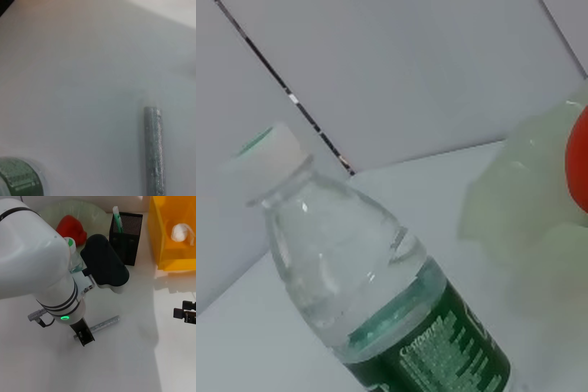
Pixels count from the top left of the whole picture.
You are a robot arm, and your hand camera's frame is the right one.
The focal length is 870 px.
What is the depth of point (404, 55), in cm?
78.4
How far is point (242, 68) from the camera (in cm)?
92.0
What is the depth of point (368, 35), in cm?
79.6
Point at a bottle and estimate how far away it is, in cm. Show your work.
Position in the image: (388, 319)
Edges: (324, 345), (429, 255)
Apparent span = √((429 - 324)² + (345 - 255)²) = 138 px
Real span ≈ 6.0 cm
Distance from the camera = focal length · real span / apparent span = 870 · 6.0 / 138 = 37.8 cm
